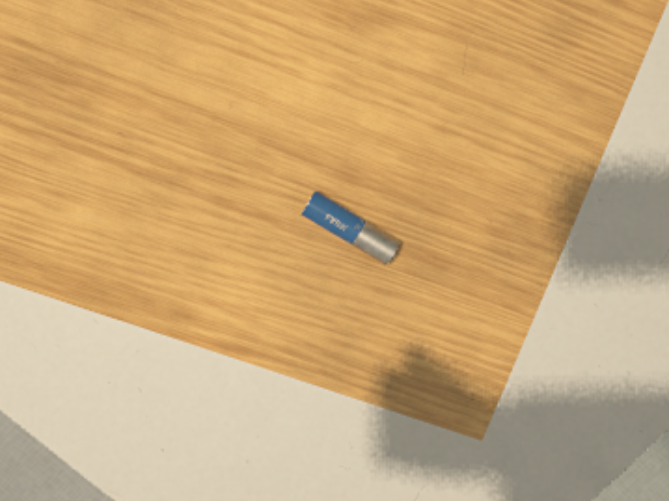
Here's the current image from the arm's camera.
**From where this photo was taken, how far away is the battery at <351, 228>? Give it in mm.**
About 400 millimetres.

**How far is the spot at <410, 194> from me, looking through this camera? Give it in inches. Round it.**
About 16 inches.

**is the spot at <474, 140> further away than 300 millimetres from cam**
Yep.

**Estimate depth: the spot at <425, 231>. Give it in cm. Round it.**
About 41 centimetres.

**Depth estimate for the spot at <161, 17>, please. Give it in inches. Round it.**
About 16 inches.

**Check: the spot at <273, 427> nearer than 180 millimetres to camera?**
Nope.

